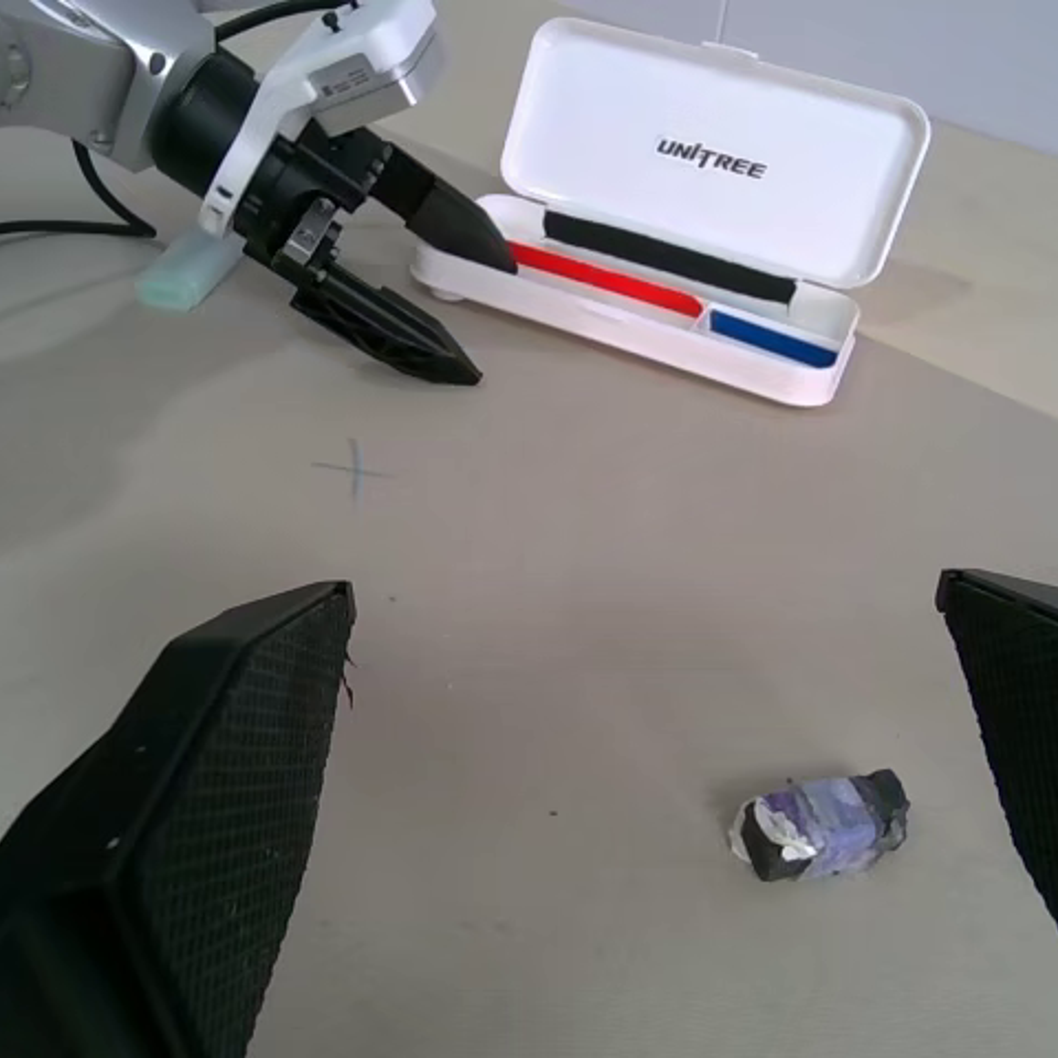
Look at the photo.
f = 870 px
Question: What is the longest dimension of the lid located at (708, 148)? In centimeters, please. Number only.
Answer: 18.9

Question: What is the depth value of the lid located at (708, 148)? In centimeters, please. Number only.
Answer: 40.1

